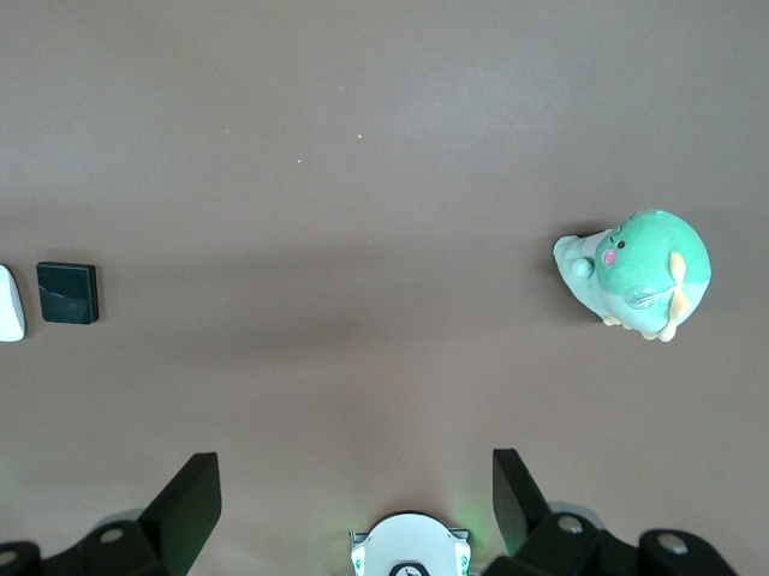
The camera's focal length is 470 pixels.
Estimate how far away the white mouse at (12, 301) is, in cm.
66.8
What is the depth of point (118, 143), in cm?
59.6
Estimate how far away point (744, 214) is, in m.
0.591
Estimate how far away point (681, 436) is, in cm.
67.4
